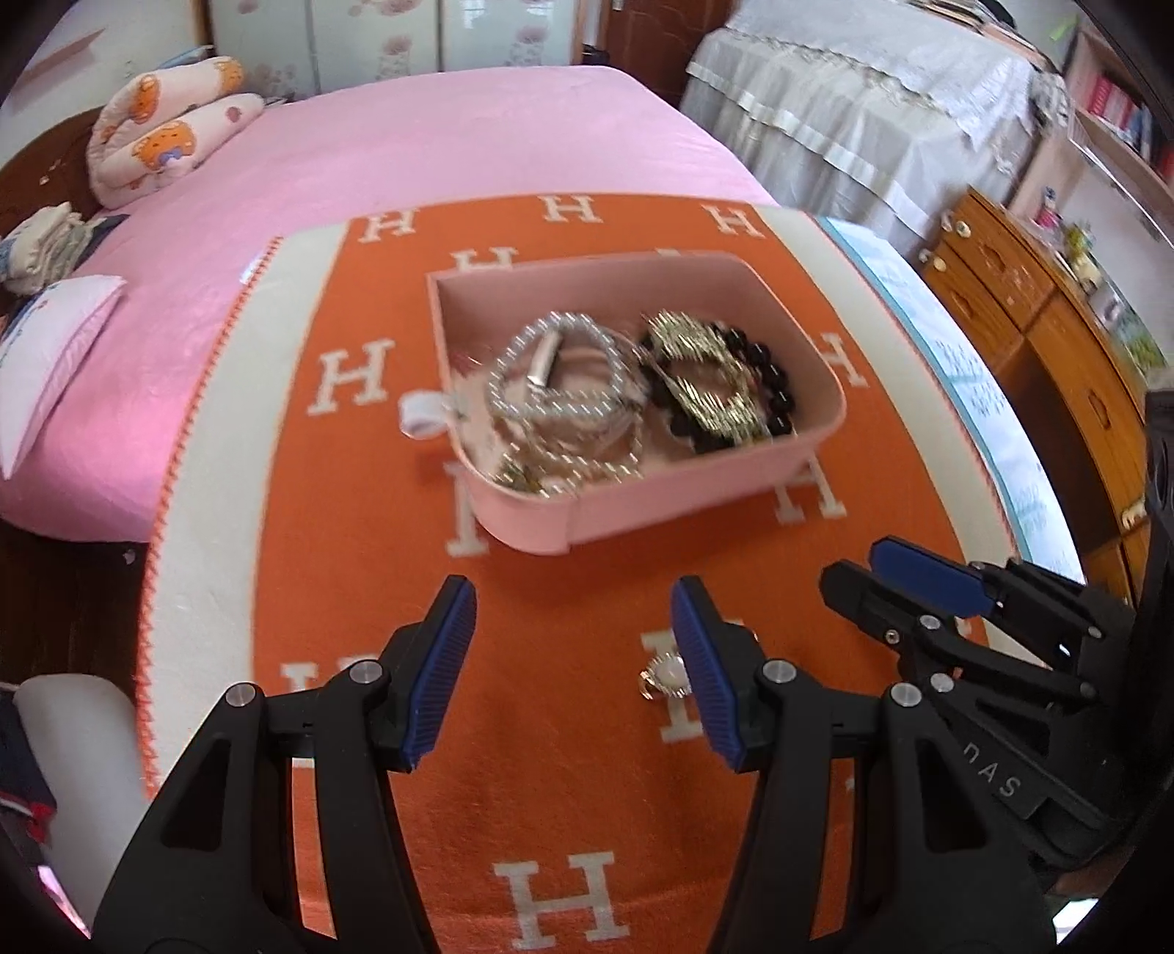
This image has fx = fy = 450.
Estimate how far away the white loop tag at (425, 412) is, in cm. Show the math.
Physical span: about 2.0 cm
Opposite edges: (425, 390), (425, 439)
Span in the image = 439 - 390 = 49 px
Distance from the camera = focal length * physical span / span in the image = 450 * 2.0 / 49 = 18.4 cm
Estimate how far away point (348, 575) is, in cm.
16.8
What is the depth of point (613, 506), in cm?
16.0
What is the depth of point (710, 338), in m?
0.22
